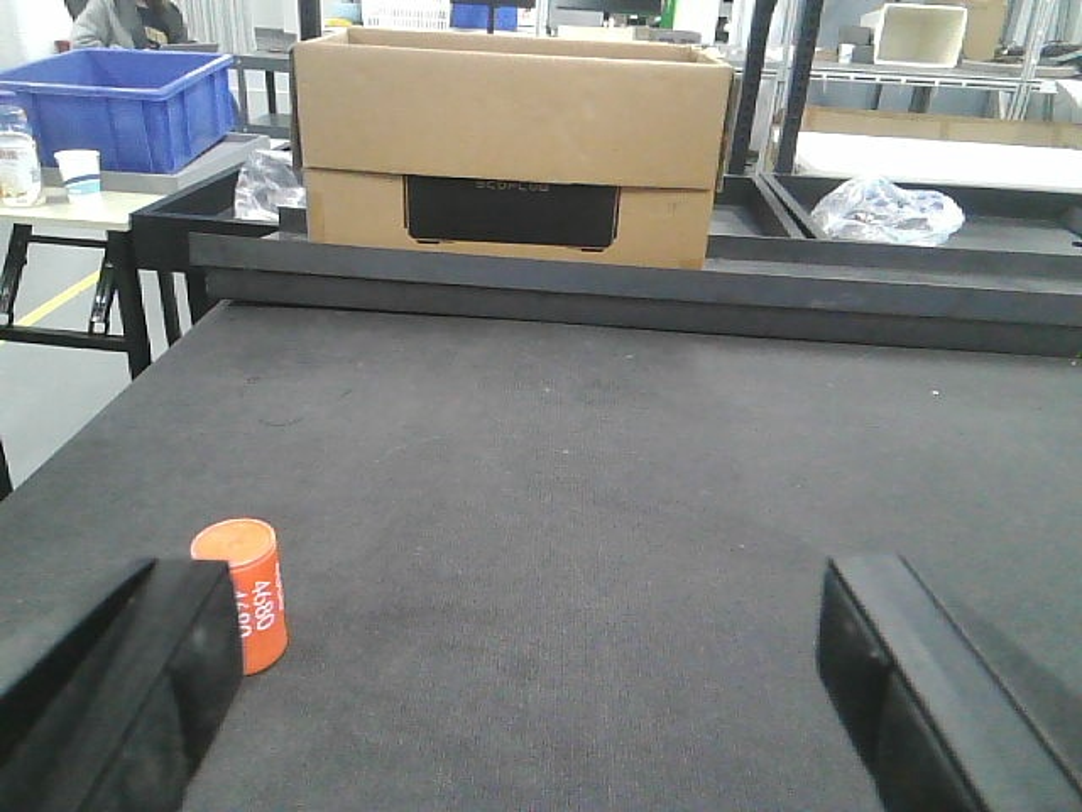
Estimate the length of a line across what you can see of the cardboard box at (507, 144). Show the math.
Physical span ≈ 45.8 cm
Opposite edges: (298, 130), (718, 159)
Span in pixels = √((718 - 298)² + (159 - 130)²) = 421 px
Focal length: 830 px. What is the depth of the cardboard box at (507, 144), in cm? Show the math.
Depth = focal length · physical span / span in pixels = 830 · 45.8 / 421 = 90.3 cm
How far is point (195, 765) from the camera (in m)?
0.096
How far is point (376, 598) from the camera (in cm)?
52.7
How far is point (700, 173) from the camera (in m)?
0.915
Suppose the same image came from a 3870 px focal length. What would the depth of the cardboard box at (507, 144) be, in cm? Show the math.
Depth = focal length · physical span / span in pixels = 3870 · 45.8 / 421 = 421.0 cm
